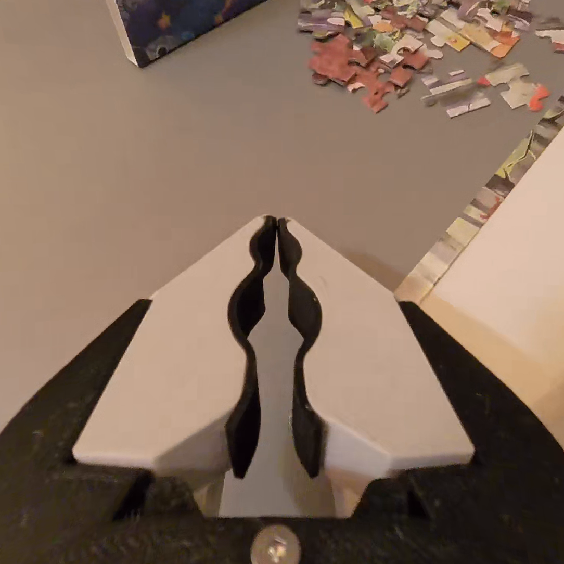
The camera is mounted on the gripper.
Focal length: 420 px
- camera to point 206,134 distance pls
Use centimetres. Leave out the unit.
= 23.4
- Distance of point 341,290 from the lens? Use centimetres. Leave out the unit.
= 10.0
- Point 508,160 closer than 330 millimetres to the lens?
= Yes
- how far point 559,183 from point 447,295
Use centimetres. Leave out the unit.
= 10.5
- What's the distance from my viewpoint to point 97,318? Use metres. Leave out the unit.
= 0.190
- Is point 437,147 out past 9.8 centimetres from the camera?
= Yes
